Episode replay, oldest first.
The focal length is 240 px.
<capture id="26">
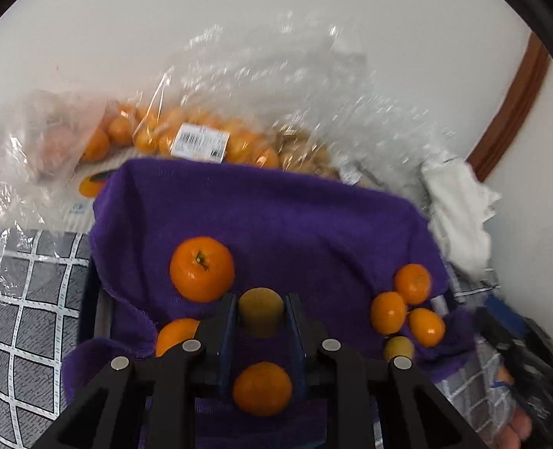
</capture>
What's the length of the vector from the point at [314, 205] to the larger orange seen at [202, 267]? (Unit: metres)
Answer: around 0.139 m
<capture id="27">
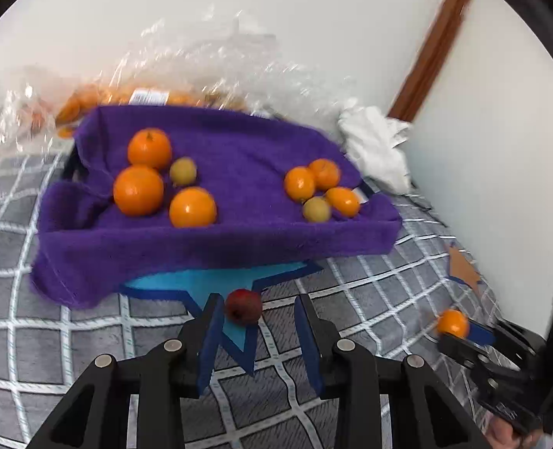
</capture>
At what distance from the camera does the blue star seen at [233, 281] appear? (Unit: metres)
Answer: around 0.157 m
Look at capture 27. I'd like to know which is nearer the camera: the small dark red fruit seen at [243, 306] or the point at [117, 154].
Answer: the small dark red fruit seen at [243, 306]
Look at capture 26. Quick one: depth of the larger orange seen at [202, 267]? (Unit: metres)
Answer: around 0.130 m
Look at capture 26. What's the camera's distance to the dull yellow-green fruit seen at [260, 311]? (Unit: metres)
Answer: around 0.105 m
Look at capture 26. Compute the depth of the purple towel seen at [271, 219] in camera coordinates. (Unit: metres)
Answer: around 0.217 m
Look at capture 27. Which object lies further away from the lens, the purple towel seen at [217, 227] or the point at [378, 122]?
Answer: the point at [378, 122]
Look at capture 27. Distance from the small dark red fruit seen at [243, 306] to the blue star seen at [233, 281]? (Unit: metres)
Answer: around 0.028 m
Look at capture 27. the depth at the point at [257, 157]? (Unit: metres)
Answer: around 0.282 m
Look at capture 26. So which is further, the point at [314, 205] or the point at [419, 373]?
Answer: the point at [314, 205]
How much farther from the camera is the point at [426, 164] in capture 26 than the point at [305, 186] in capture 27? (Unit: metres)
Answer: 0.147 m
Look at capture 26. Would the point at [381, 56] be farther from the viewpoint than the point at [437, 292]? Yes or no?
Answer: yes
